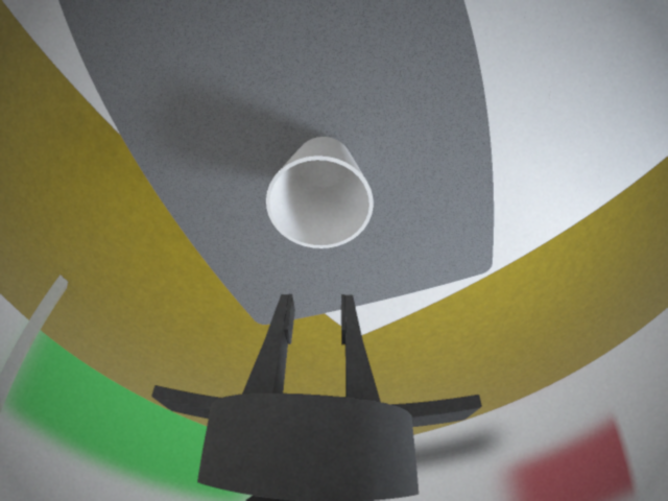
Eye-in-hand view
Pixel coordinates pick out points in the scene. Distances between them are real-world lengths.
direct distance point (205, 364)–point (414, 238) - 248.5 cm
range point (42, 254) to the cup at pixel (319, 195) - 255.9 cm
point (205, 364) distance from viewpoint - 223.7 cm
the cup at pixel (319, 195) camera depth - 29.6 cm
which nearer point (187, 128) or point (543, 302) - point (187, 128)
distance point (242, 65) to point (187, 128) - 9.2 cm
which nearer point (414, 238) or point (242, 65) - point (242, 65)
